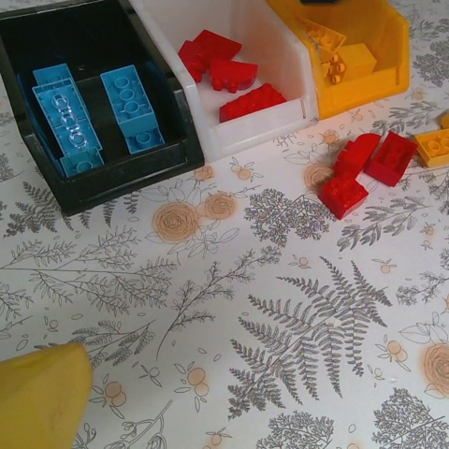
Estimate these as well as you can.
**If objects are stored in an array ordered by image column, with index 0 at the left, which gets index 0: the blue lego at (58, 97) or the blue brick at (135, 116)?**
the blue lego

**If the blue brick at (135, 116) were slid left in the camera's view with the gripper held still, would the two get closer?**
no

